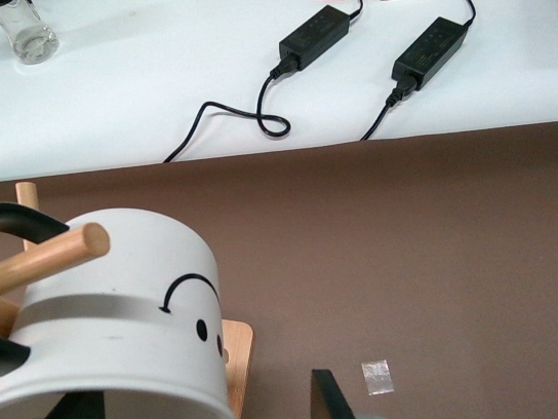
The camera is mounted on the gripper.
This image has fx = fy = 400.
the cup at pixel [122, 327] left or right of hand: left
